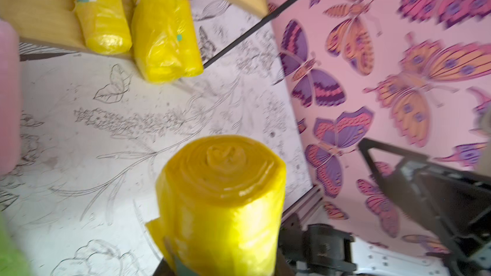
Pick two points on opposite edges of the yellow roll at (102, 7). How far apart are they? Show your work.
Actual span ≈ 5.6 cm
Opposite edges: (76, 14), (121, 3)
Apparent span = √((121 - 76)² + (14 - 3)²) = 46 px
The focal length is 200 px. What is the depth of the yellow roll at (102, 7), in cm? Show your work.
Depth = focal length · actual span / apparent span = 200 · 5.6 / 46 = 24.3 cm
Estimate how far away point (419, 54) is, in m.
0.501
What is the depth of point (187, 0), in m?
0.351
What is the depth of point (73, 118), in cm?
25.1
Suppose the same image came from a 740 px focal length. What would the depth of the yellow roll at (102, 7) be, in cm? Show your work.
Depth = focal length · actual span / apparent span = 740 · 5.6 / 46 = 90.1 cm
